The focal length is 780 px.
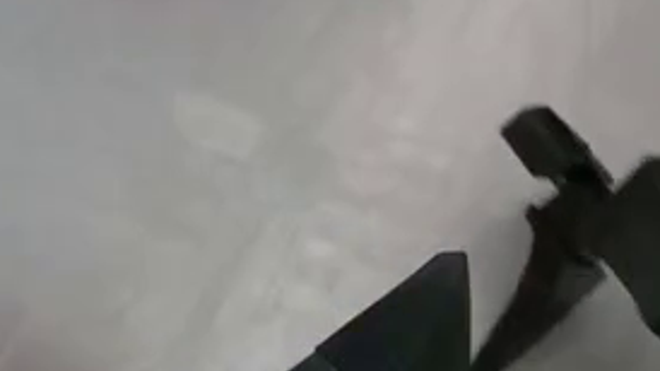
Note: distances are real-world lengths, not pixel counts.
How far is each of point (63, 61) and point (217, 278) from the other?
0.447 ft

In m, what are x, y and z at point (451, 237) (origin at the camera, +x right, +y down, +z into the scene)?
(0.055, 0.023, 0.352)

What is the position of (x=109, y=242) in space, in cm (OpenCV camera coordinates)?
(-8.9, 2.3, 35.5)

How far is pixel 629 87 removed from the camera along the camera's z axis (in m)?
0.39

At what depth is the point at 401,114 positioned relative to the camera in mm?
385

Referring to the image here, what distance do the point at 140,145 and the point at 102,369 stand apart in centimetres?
10.2

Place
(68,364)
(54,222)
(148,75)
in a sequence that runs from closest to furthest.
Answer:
(68,364) < (54,222) < (148,75)

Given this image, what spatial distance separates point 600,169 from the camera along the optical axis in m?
0.29

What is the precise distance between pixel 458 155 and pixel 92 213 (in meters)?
0.16

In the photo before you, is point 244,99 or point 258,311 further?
point 244,99

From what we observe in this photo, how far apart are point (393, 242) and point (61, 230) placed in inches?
5.43

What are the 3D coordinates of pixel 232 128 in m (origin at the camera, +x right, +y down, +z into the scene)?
(-0.043, -0.027, 0.381)

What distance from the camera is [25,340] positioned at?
1.098ft

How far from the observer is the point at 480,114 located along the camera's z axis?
38.5cm

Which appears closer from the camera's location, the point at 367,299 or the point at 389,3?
the point at 367,299

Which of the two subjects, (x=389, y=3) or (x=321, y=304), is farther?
(x=389, y=3)

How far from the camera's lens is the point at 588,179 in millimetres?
284

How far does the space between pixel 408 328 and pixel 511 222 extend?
0.931 feet

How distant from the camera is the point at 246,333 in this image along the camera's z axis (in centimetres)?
33.3

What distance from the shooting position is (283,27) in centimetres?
41.2

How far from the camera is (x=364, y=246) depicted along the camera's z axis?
35.0 cm

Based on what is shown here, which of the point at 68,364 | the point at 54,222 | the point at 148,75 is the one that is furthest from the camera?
the point at 148,75

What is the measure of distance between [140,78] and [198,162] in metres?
0.06
